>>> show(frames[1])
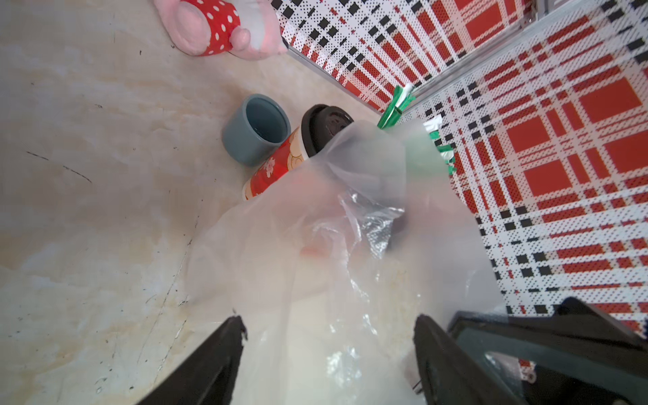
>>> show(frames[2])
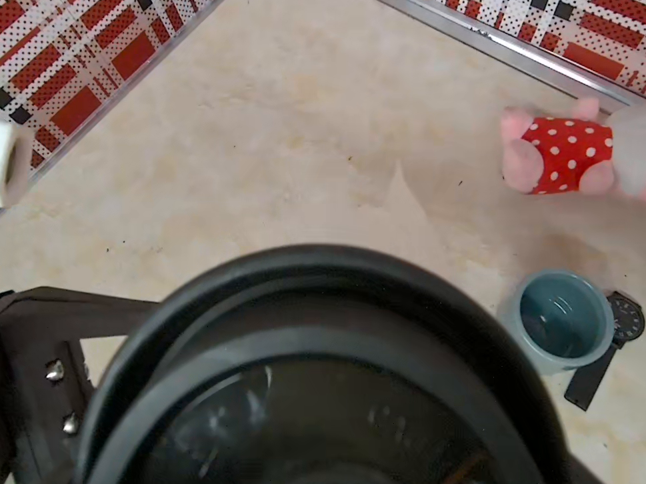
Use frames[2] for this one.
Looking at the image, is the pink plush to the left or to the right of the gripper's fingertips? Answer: right
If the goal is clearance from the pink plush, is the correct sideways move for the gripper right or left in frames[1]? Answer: right
